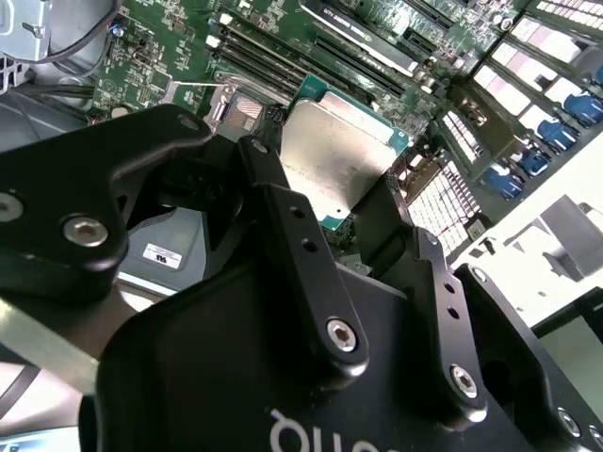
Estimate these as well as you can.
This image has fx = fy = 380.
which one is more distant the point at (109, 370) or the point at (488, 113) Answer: The point at (488, 113) is the farther one.
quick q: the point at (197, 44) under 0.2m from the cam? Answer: no
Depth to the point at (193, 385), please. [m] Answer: Estimated at 0.056m.
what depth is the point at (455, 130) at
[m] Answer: Maybe 0.310m.
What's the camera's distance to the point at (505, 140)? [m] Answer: Depth: 0.250m.
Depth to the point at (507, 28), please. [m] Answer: Maybe 0.298m.
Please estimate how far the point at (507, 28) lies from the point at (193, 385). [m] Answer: roughly 0.355m
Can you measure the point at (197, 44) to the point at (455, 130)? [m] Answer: I'd say 0.228m.
